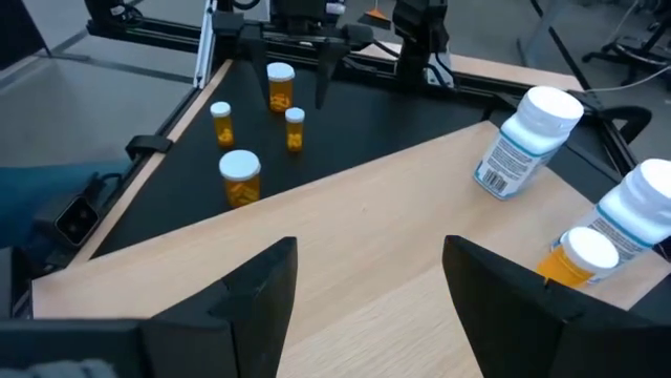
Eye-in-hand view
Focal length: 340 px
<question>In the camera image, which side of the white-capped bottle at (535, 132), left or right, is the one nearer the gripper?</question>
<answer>Left.</answer>
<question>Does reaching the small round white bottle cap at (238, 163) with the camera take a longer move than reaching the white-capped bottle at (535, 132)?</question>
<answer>Yes.</answer>
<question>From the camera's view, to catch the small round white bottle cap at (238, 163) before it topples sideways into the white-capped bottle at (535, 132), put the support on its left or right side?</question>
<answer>Right.</answer>
